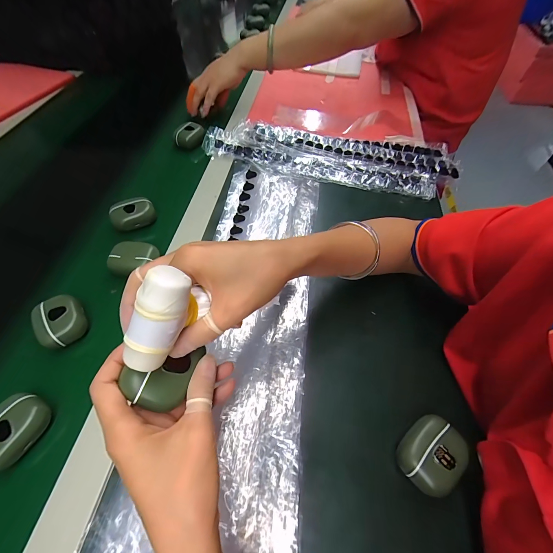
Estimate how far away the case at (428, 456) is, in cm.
25.0
